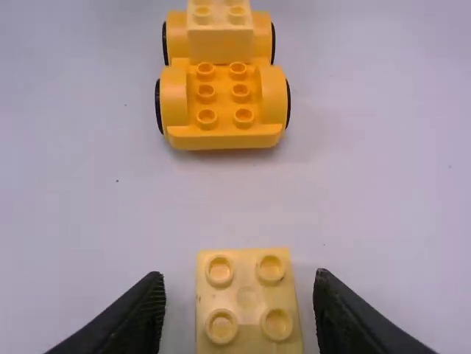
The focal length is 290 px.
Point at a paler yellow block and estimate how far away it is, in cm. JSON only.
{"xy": [247, 313], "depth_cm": 8.7}
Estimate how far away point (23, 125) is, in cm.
14.8
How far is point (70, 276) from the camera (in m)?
0.11
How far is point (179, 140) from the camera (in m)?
0.12
